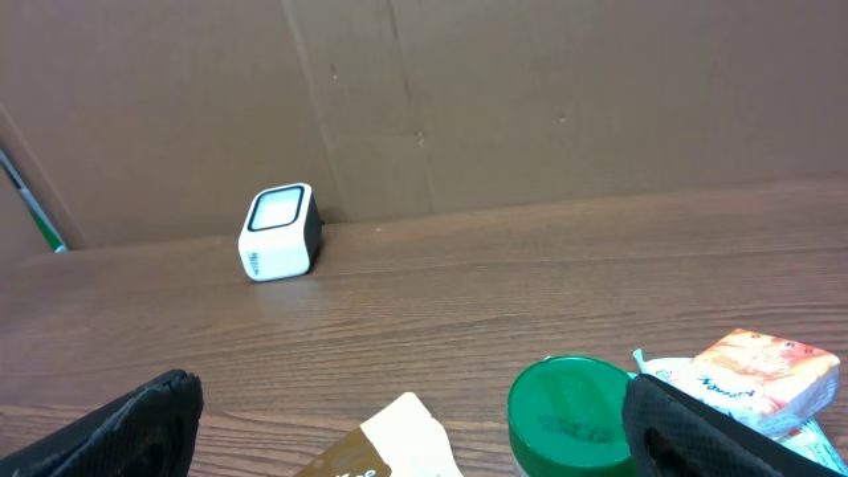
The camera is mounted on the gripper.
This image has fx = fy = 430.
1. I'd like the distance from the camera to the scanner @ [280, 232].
54.6 cm
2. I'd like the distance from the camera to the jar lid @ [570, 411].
19.7 cm
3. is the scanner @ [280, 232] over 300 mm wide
no
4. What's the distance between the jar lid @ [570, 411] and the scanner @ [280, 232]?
43.6 cm
